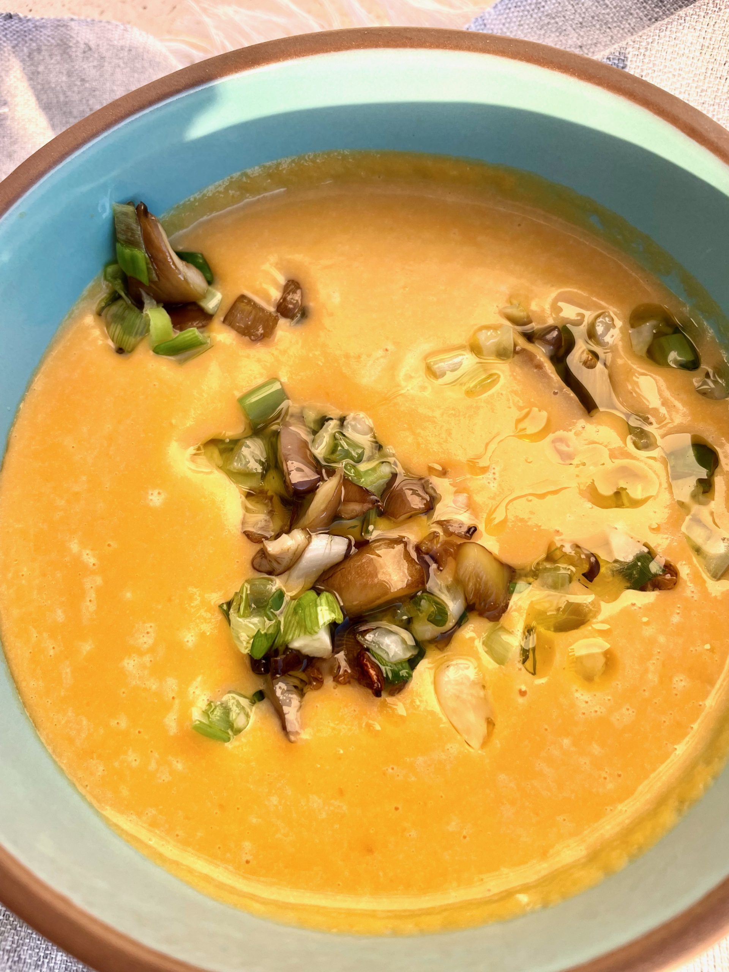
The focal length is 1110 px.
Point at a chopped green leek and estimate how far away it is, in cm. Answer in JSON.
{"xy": [131, 243], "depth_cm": 22.2}
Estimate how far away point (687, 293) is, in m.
0.234
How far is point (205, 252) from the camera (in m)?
0.235
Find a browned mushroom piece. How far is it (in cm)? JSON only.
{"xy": [375, 576], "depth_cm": 21.6}
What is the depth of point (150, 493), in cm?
22.7
